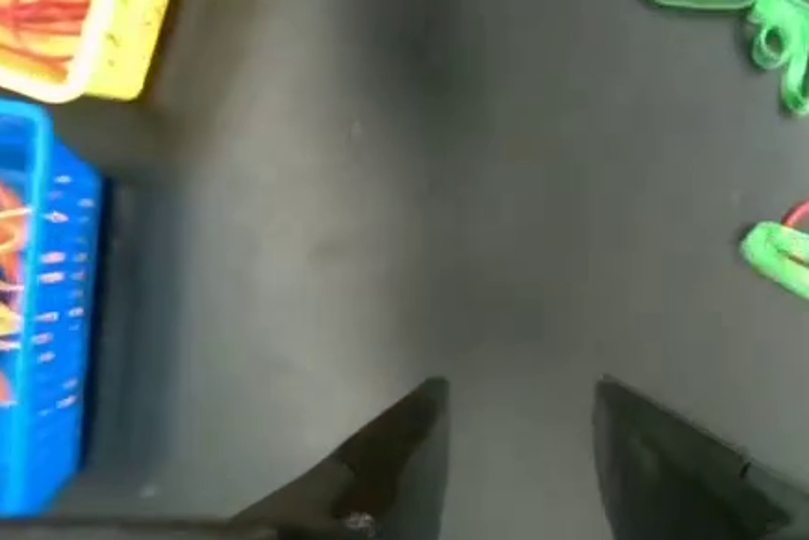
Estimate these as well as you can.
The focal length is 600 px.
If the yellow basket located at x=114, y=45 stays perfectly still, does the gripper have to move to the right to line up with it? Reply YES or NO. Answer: NO
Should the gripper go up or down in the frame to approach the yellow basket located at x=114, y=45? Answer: Up
